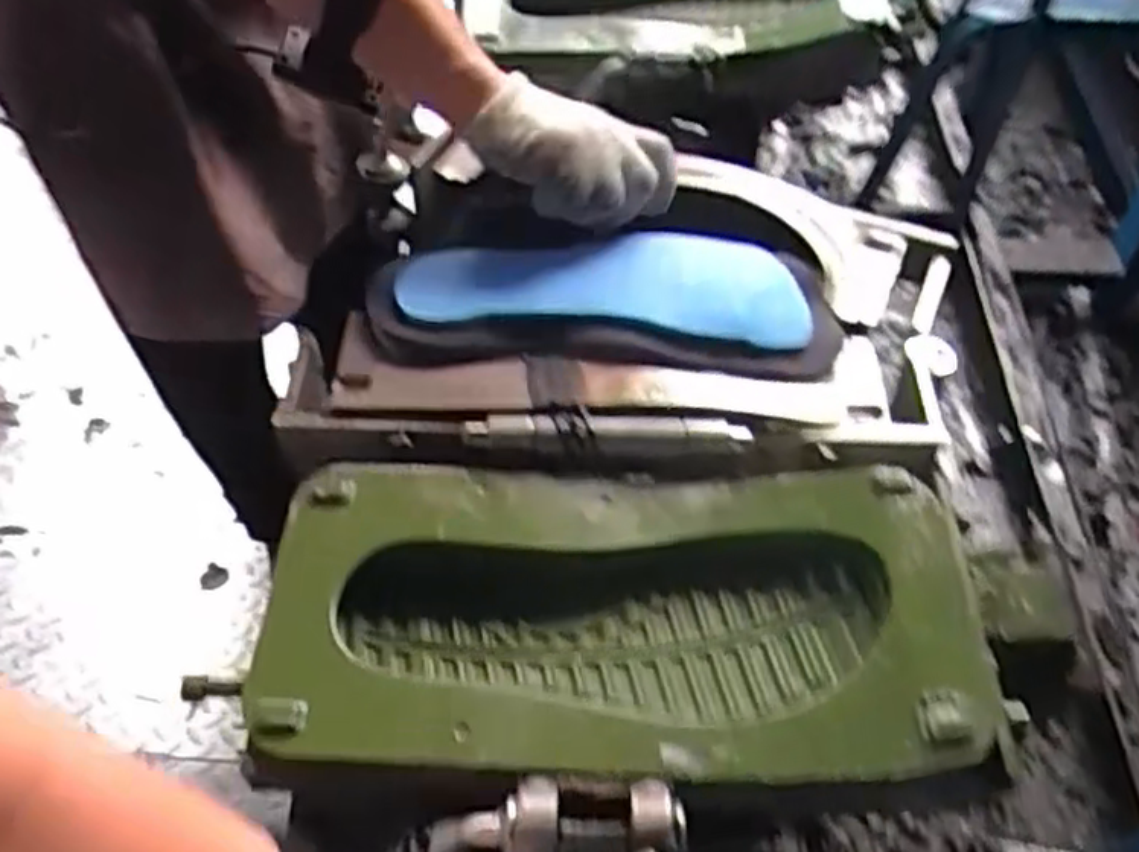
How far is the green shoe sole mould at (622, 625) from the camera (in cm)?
52.7
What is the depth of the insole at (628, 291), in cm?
64.9
